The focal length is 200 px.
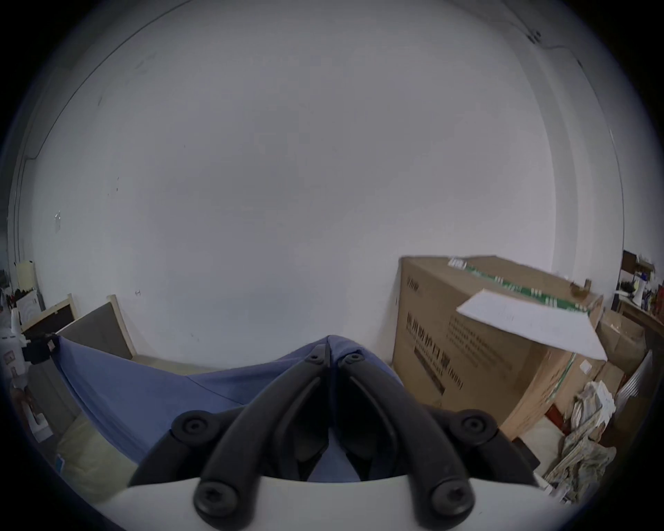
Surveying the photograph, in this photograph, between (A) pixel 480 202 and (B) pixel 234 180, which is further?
(A) pixel 480 202

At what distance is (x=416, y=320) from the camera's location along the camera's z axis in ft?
2.030

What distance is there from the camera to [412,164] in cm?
64.7

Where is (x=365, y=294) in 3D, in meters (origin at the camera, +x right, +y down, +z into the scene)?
(0.131, 0.113, 0.758)

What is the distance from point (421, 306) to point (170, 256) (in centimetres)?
99.2

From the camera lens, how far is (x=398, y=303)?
78.1 centimetres

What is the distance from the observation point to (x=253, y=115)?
1.825 ft

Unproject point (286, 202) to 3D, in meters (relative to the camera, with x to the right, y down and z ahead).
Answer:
(-0.157, -0.223, 0.650)

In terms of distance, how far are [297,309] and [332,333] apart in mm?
180

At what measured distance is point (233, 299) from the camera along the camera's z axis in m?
0.715

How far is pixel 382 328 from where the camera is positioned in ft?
2.632

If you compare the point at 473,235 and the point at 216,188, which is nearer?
the point at 216,188

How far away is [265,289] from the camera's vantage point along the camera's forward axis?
718 mm

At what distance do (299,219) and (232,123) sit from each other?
1.555ft

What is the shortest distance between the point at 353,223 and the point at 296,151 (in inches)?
13.00

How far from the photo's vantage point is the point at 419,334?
593mm

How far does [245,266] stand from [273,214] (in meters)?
0.219

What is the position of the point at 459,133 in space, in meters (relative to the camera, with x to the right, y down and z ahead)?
(0.560, -0.582, 0.616)

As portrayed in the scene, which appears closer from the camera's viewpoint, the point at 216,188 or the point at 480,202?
the point at 216,188

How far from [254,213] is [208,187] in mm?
220

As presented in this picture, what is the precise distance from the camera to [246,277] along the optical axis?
2.297 feet
